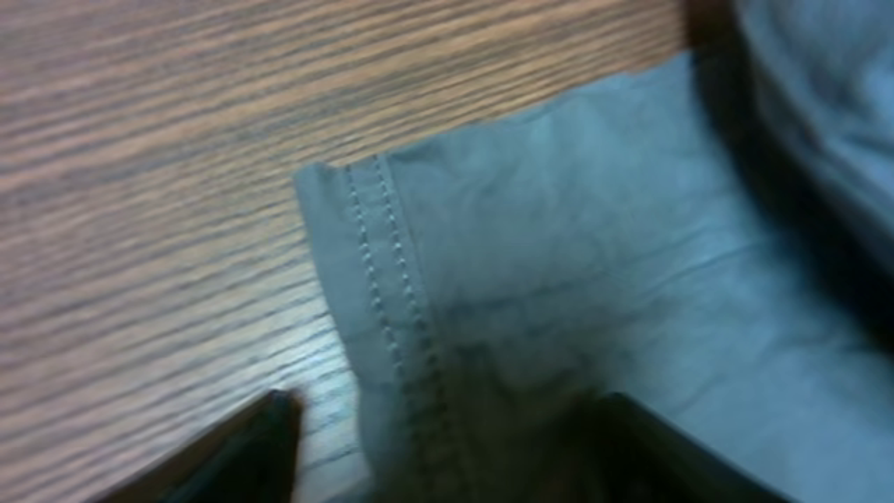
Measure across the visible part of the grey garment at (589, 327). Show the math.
Physical size ~ 12.1 cm
Edge pixels: (361, 387), (853, 259)
Size in the image = sqrt((853 - 361)**2 + (387 - 259)**2) = 508 px
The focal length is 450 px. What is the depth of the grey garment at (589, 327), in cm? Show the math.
Distance from the camera = focal length * physical size / size in the image = 450 * 12.1 / 508 = 10.7 cm
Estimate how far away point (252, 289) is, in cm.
10.7
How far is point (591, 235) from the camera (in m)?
0.113
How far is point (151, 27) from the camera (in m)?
0.127
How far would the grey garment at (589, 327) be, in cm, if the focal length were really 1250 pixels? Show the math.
Distance from the camera = focal length * physical size / size in the image = 1250 * 12.1 / 508 = 29.8 cm
